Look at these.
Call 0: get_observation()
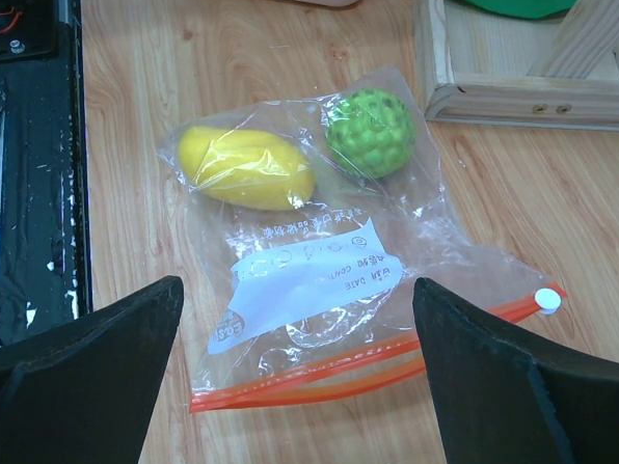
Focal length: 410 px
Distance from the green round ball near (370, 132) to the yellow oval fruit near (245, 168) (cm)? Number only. 10.2
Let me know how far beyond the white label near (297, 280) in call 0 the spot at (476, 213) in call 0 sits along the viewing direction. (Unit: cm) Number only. 12.4
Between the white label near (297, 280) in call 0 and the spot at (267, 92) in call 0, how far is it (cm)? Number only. 25.1
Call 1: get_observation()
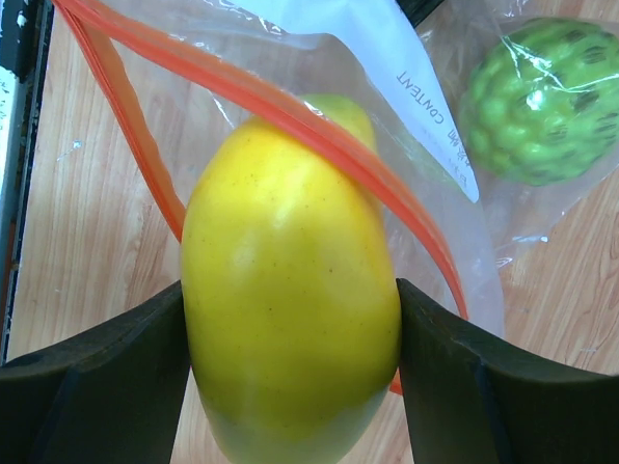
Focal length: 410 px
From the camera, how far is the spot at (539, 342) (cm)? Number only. 28.0
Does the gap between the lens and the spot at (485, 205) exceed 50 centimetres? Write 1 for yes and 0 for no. 0
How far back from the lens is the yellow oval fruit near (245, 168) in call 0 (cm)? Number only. 31.0
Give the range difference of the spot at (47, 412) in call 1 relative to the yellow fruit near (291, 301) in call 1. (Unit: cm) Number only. -3.7
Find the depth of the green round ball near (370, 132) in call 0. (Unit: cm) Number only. 31.8
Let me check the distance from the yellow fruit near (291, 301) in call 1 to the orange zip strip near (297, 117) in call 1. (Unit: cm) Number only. 4.6
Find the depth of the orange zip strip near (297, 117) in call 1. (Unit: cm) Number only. 10.2
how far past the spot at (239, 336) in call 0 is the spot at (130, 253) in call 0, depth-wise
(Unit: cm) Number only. 9.6
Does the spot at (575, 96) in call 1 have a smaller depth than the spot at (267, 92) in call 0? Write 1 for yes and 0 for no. 1
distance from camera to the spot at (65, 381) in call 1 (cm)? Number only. 6.7
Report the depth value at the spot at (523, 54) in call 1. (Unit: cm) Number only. 17.4
